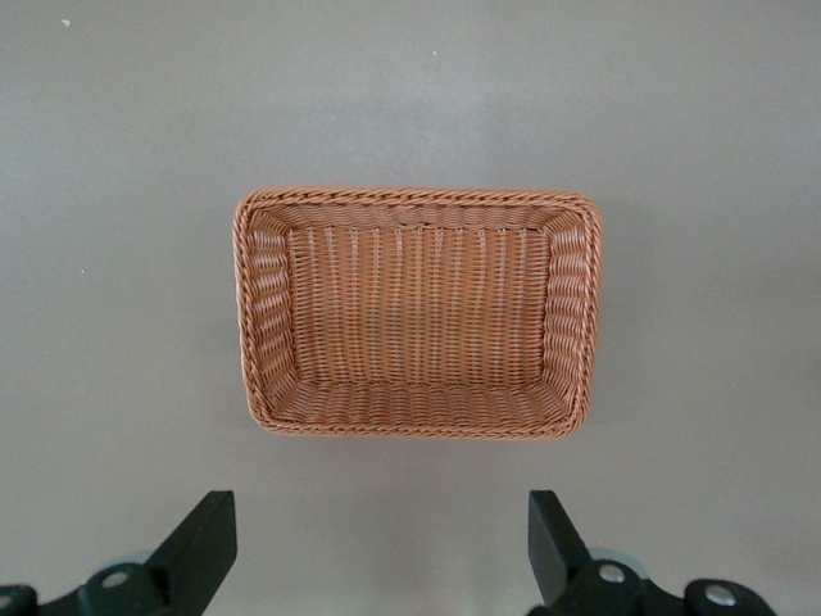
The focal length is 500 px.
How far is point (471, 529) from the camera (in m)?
0.592
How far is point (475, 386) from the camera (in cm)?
54.9
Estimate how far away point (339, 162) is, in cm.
50.6
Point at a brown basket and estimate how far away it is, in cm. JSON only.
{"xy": [406, 311], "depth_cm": 53.4}
